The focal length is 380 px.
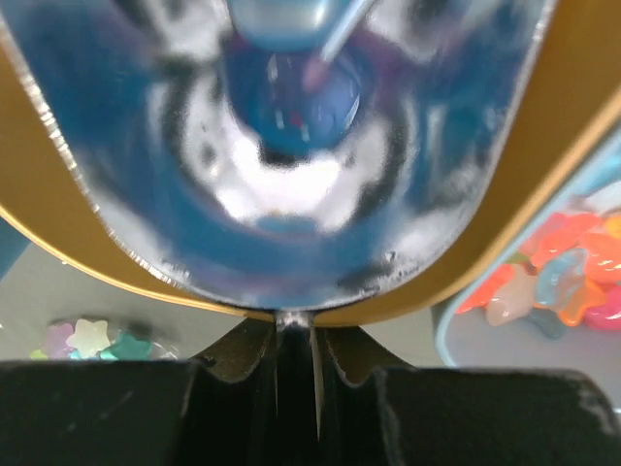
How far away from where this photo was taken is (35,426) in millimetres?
30

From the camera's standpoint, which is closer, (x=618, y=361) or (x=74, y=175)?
(x=74, y=175)

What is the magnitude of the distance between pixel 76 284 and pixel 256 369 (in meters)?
0.145

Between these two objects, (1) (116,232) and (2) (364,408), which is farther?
(1) (116,232)

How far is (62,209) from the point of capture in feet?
0.279

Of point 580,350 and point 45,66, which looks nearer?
point 45,66

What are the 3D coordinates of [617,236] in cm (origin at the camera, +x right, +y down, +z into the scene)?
(8.9, 0.0, 10.9)

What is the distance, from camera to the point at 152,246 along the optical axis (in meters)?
0.094

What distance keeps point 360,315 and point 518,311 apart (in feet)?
0.211

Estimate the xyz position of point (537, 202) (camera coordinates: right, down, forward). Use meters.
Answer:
(0.037, -0.005, 0.061)

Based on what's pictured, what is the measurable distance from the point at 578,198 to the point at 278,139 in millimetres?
82

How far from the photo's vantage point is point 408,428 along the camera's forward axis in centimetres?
3.1

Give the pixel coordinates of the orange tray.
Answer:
(572,127)

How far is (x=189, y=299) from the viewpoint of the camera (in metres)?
0.095

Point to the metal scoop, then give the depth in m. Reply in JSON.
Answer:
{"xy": [292, 146], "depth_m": 0.101}

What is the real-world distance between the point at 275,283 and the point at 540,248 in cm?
7.8

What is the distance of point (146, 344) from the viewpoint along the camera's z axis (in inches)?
7.59

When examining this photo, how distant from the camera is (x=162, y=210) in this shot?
96mm

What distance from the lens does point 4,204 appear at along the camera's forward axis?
0.075 metres
